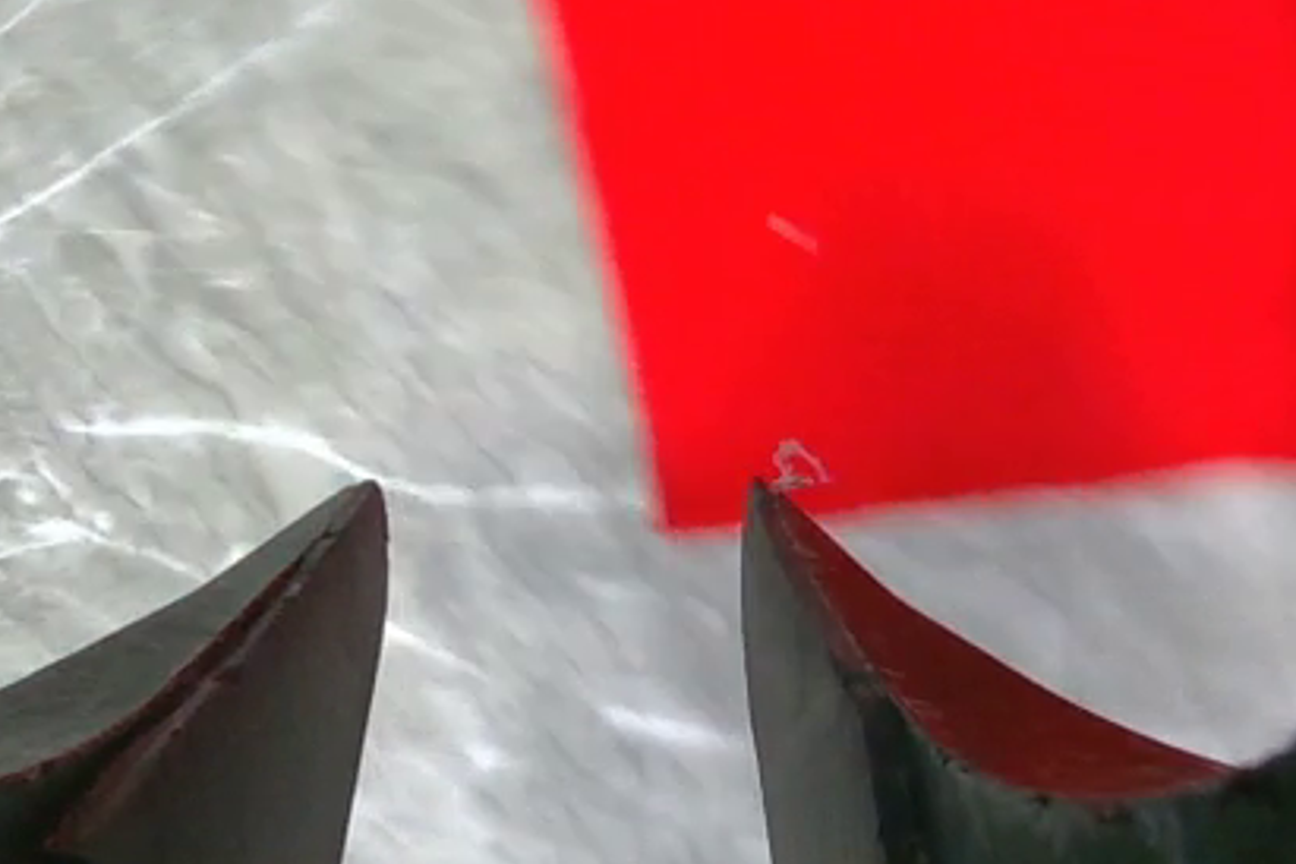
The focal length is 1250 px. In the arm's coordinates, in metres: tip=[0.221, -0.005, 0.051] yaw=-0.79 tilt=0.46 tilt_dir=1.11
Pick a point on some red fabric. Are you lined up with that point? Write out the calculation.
Red fabric: at (1070, 4)
Where the gripper would land: (613, 369)
Gap right in the image ≈ 0.057 m
Gap up in the image ≈ 0.055 m
Image right, in the arm's axes = (cos(yaw), sin(yaw)) = (cos(-0.79), sin(-0.79)) = (0.704, -0.710)
Image up, in the arm's axes = (-sin(yaw), cos(yaw)) = (0.710, 0.704)
Move = gap right × image right + gap up × image up = 0.057 × (0.704, -0.710) + 0.055 × (0.710, 0.704) = (0.079, -0.002) m
Target = tip + move = (0.221, -0.005) + (0.079, -0.002) = (0.300, -0.007) m
Length of the move = √(0.079² + (-0.002)²) = 0.079 m
Lined up (within 0.02 m)? 0.079 ≥ 0.02, so no
